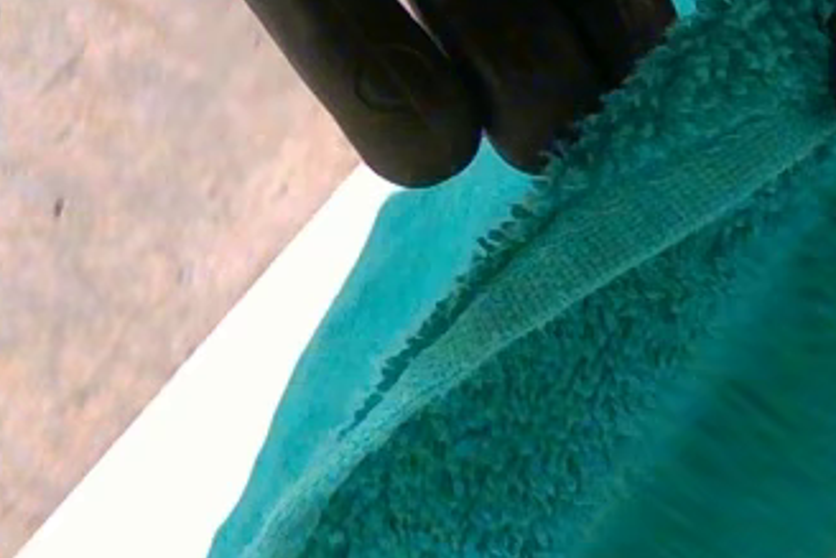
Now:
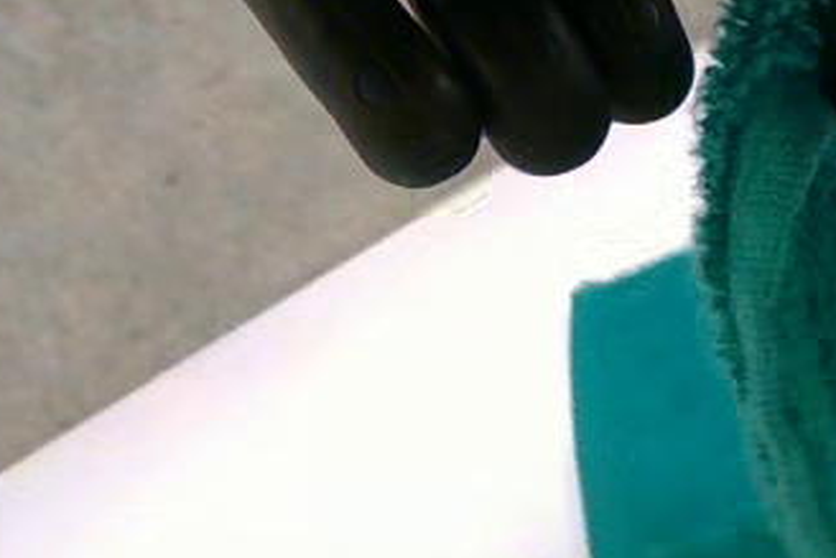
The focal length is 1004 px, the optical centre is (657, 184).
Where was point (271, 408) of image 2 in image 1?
[248, 422]
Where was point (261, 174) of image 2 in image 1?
[161, 169]
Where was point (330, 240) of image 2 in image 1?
[270, 221]
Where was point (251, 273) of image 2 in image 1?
[191, 286]
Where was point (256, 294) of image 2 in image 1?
[205, 307]
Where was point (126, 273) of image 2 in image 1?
[42, 330]
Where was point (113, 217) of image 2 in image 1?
[2, 270]
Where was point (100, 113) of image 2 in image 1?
out of view
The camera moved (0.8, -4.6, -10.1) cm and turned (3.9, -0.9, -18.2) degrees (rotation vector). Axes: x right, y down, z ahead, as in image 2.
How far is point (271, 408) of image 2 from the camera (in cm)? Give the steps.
In image 1: (248, 422)
Lens distortion: small
With the camera's turn undone = (248, 422) rotated by (-3.9, 0.9, 18.2) degrees = (196, 353)
Disparity in x = 196 - 271 = -75 px
Pixels from centre = 196 - 657 = -461 px
Depth = (focal length * move right - pixels from centre * move ahead) / disparity = (1004 * 0.8 - (-461) * (-10.1)) / (-75) = (803.2 - 4656.1) / (-75) = -3852.9 / (-75) = 51.4 cm
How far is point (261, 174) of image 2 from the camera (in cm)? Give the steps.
In image 1: (161, 169)
Lens distortion: small
With the camera's turn undone = (161, 169) rotated by (-3.9, 0.9, 18.2) degrees = (201, 86)
Disparity in y = 86 - 174 = -88 px
Pixels from centre = 86 - 184 = -98 px
Depth = (focal length * move down - pixels from centre * move ahead) / disparity = (1004 * (-4.6) - (-98) * (-10.1)) / (-88) = (-4618.4 - 989.8) / (-88) = -5608.2 / (-88) = 63.7 cm
